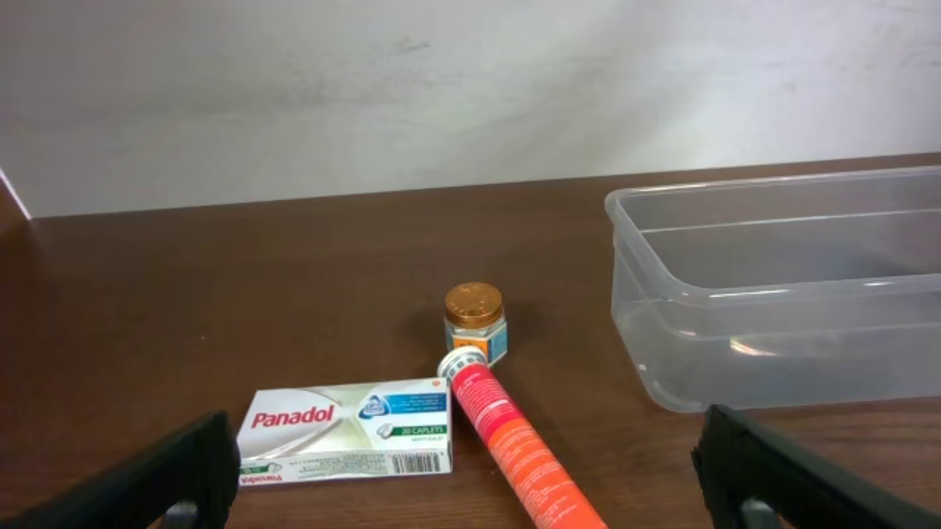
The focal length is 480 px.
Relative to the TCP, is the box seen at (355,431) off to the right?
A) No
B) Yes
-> A
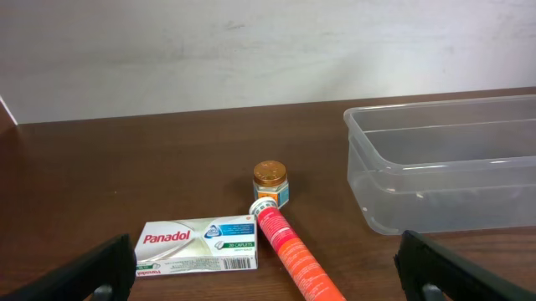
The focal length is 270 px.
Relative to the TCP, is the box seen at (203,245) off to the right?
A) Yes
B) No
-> B
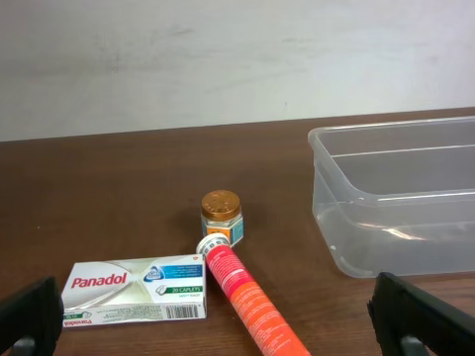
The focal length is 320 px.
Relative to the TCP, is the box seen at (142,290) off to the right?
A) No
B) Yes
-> A
